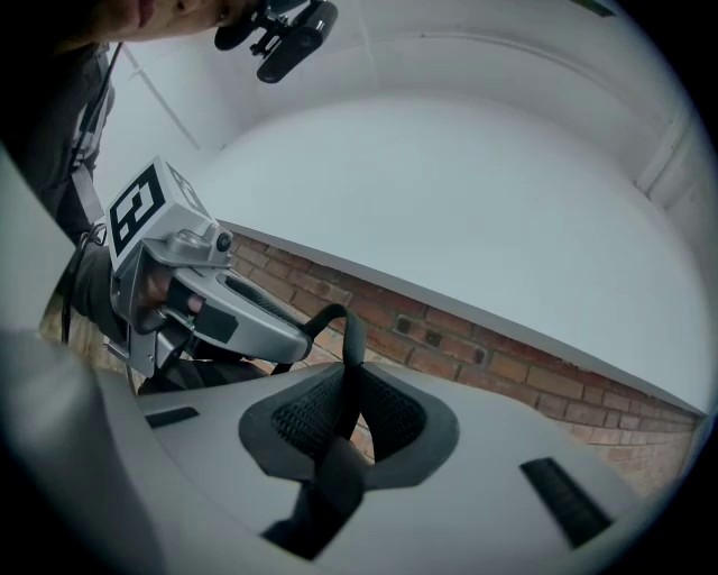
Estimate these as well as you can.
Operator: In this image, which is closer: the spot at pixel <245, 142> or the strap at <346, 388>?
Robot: strap at <346, 388>
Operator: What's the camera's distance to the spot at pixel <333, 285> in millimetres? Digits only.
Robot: 492
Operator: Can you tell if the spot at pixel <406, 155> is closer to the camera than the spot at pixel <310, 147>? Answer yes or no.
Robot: yes
